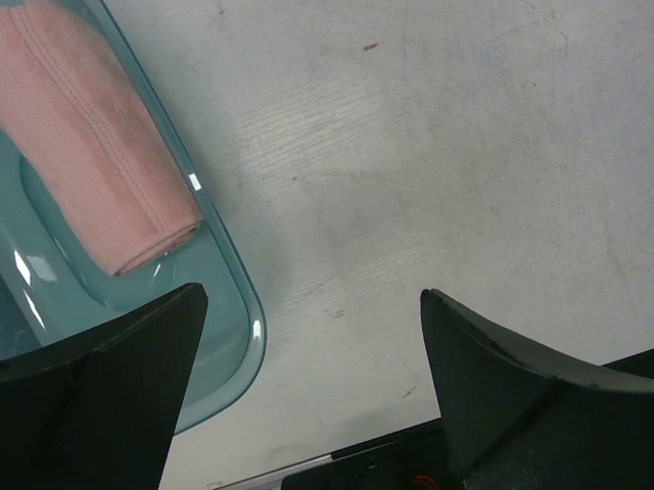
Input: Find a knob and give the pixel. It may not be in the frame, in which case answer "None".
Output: None
Input: At which pixel can you see the roll, and how far away, in cm? It may not be in the frame, in which case answer "None".
Output: (87, 153), 26.9 centimeters
Input: what is distance between the tray near (220, 245) and the surface at (217, 219)
I need it in cm. Tell me briefly. It may not be in the frame, in which case answer "None".
Output: Straight line: 2.2 centimeters.
